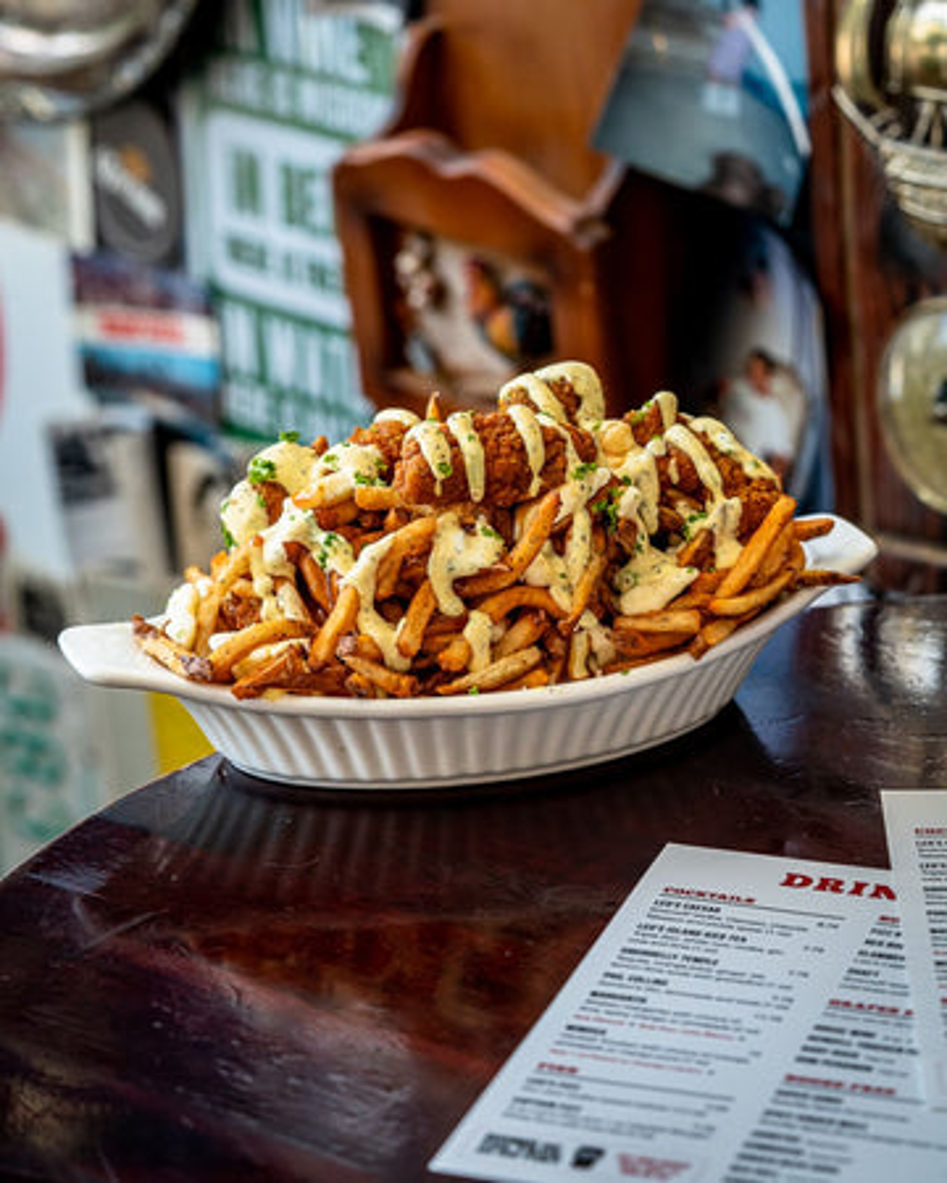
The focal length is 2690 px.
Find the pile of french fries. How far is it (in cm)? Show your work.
Location: (490, 598)
Endpoints: (138, 634), (832, 524)
Size in pixels = sqrt((832 - 138)^2 + (634 - 524)^2) = 703 px
Physical size: about 24.4 cm
Distance = focal length * physical size / size in pixels = 2690 * 24.4 / 703 = 93.4 cm
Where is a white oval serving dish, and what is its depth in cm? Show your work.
Location: (464, 724)
Endpoints: (85, 676), (874, 550)
Size in pixels = sqrt((874 - 85)^2 + (676 - 550)^2) = 799 px
Physical size: about 27.6 cm
Distance = focal length * physical size / size in pixels = 2690 * 27.6 / 799 = 92.9 cm
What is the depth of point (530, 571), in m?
0.931
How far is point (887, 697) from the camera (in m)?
1.009
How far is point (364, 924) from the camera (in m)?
0.852
